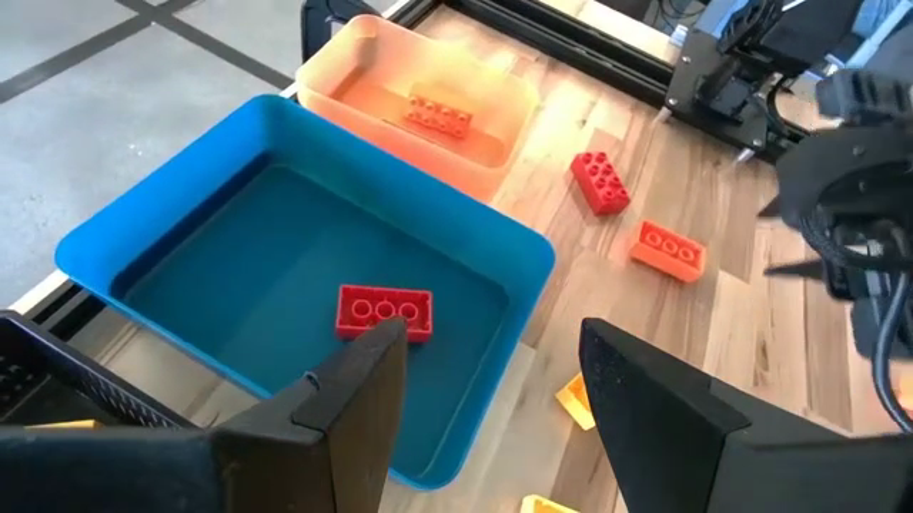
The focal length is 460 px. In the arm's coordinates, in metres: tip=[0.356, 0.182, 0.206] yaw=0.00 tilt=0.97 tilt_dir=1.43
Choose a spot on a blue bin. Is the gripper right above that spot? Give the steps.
Blue bin: pixel (173, 214)
Going straight down, the gripper lands at: (408, 488)
Gap right in the picture ≈ -0.179 m
Gap up in the picture ≈ 0.164 m
Picture right, in the arm's axes = (cos(yaw), sin(yaw)) = (cos(0.00), sin(0.00)) = (1.000, 0.000)
Picture up, in the arm's axes = (-sin(yaw), cos(yaw)) = (0.000, 1.000)
Move = gap right × picture right + gap up × picture up = -0.179 × (1.000, 0.000) + 0.164 × (0.000, 1.000) = (-0.179, 0.164) m
New position = tip + move = (0.356, 0.182) + (-0.179, 0.164) = (0.177, 0.346) m
Distance to move = √((-0.179)² + 0.164²) = 0.243 m
Lined up (within 0.02 m)? 0.243 ≥ 0.02, so no
